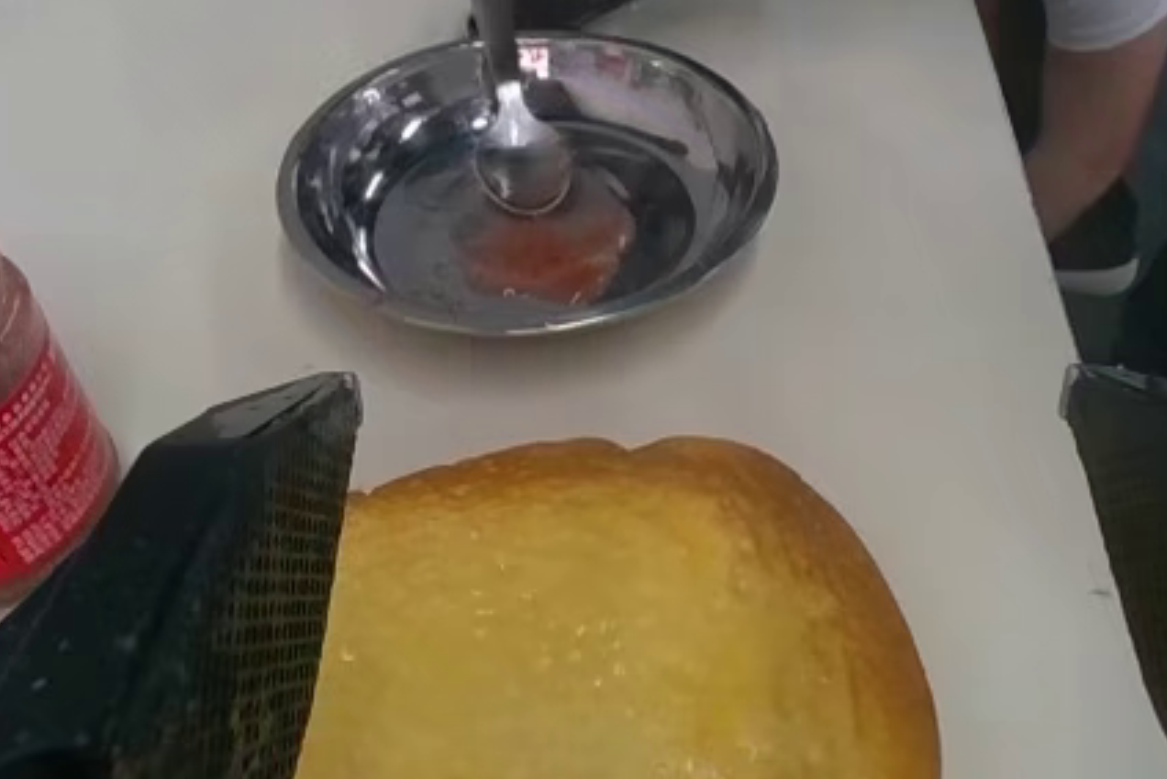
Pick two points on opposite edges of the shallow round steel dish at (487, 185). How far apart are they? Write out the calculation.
Physical size ≈ 13.4 cm
Endpoints: (279, 185), (774, 185)
Size in the image = 774 − 279 = 495 px
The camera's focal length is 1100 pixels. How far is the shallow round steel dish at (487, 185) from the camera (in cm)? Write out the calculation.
Distance = focal length × physical size / size in the image = 1100 × 13.4 / 495 = 29.8 cm
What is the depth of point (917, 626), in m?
0.220
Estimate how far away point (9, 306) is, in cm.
20.1
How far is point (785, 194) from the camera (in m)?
0.322
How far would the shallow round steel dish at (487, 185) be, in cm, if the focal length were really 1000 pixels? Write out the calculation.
Distance = focal length × physical size / size in the image = 1000 × 13.4 / 495 = 27.1 cm
